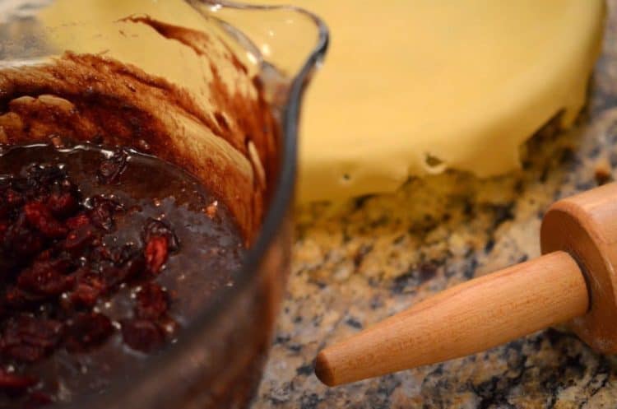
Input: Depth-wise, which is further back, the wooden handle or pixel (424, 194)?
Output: It's pixel (424, 194).
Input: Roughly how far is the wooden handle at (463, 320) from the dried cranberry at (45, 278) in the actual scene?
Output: Close to 11.7 cm.
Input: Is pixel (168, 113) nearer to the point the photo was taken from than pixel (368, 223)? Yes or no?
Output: Yes.
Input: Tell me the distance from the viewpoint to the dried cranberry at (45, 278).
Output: About 29.6 cm.
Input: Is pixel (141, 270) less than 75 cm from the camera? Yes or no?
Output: Yes.
